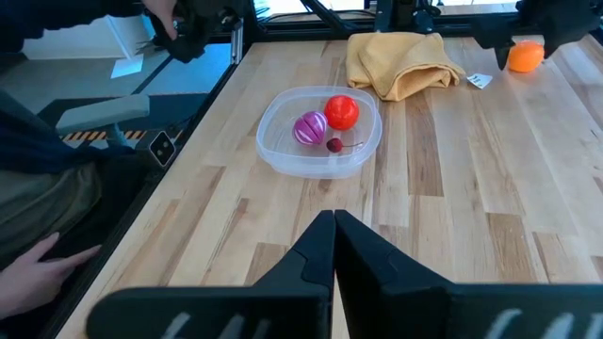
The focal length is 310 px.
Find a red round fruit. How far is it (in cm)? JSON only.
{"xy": [342, 112], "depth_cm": 45.8}
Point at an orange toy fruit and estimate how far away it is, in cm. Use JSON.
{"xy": [526, 55], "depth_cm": 54.8}
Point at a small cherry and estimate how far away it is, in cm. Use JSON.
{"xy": [335, 146], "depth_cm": 44.8}
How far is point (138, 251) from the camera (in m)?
0.383
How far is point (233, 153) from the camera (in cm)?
49.2
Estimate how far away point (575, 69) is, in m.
0.554
